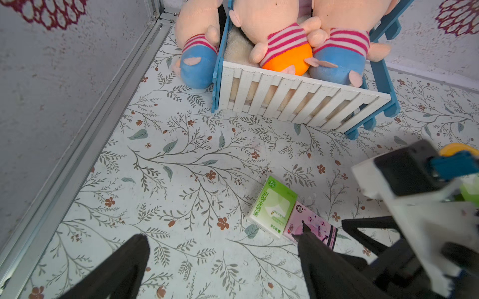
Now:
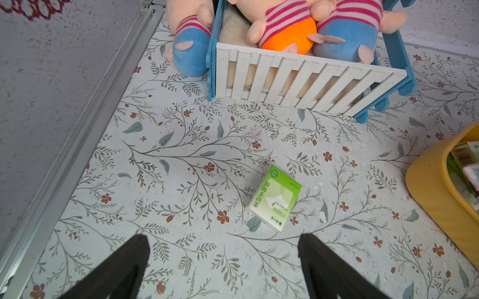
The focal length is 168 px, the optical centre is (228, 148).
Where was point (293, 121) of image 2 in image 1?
[289, 135]
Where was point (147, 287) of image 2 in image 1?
[147, 291]
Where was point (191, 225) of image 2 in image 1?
[192, 231]
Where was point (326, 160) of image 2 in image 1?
[320, 172]
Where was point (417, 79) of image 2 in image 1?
[401, 101]
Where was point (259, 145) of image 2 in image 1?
[258, 156]
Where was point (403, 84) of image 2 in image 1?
[387, 107]
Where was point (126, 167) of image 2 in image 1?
[130, 172]
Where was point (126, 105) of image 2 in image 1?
[133, 113]
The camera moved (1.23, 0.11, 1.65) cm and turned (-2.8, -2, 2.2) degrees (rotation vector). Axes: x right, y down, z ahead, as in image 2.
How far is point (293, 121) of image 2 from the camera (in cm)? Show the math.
Match in image 1: (289, 135)
Lens distortion: small
Corrected for the turn = (289, 135) rotated by (2.8, 2, -2.2) degrees = (295, 124)
Disparity in y = 124 - 121 = 3 px, too small to triangulate
Depth ≈ 30.8 cm
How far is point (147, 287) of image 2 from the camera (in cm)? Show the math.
Match in image 1: (147, 291)
Lens distortion: small, but non-square pixels can throw off triangulation
Depth ≈ 21.8 cm
